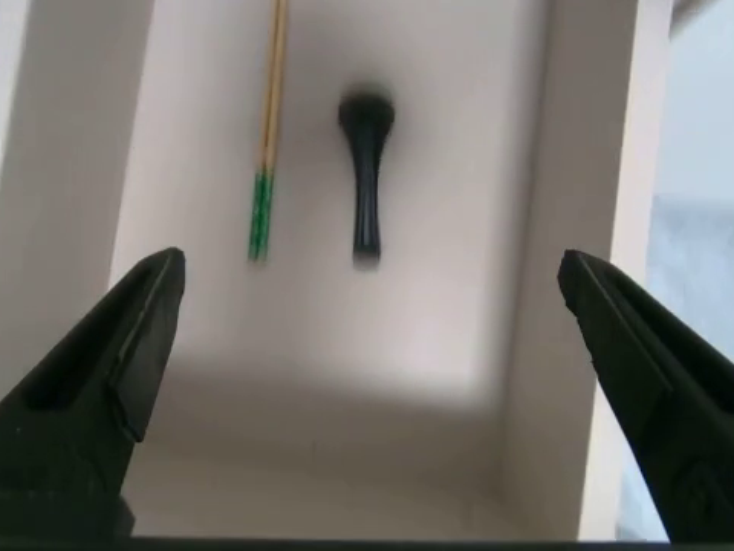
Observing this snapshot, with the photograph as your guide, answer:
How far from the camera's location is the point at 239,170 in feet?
1.341

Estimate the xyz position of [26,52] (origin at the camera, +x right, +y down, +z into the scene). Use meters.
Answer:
(-0.191, -0.125, 0.265)

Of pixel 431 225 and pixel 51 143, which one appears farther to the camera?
pixel 431 225

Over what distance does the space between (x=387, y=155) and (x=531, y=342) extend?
0.186 metres

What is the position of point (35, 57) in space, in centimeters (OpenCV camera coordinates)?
(-19.2, -12.6, 27.4)

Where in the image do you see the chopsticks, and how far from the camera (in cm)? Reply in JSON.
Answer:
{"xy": [268, 130], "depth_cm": 40.8}

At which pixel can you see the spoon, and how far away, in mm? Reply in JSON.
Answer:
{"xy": [364, 176], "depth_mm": 397}

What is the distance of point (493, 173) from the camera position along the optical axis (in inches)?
16.20

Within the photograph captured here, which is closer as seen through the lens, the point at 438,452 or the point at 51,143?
the point at 51,143

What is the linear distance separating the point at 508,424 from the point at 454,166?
0.698ft

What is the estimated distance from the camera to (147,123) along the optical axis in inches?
15.91

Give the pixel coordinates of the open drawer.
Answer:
(586,228)

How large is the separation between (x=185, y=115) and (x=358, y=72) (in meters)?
0.148

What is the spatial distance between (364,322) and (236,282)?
0.112 m

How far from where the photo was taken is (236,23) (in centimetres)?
40.3

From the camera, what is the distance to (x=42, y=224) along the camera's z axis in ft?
0.999

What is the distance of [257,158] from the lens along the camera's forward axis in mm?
406

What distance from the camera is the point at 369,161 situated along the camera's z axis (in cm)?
39.7

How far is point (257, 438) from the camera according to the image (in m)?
0.404

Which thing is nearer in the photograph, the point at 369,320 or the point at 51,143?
the point at 51,143
